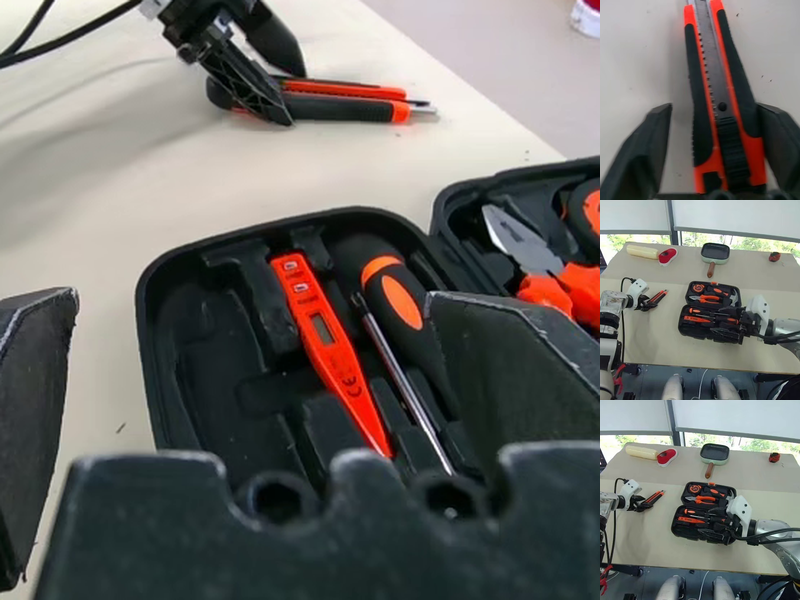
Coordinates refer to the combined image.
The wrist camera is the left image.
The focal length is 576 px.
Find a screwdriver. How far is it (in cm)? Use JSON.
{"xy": [396, 307], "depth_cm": 24.7}
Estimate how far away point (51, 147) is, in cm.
37.2
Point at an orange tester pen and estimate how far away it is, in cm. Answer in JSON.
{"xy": [331, 350], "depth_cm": 23.7}
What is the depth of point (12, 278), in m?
0.296
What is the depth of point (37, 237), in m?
0.316
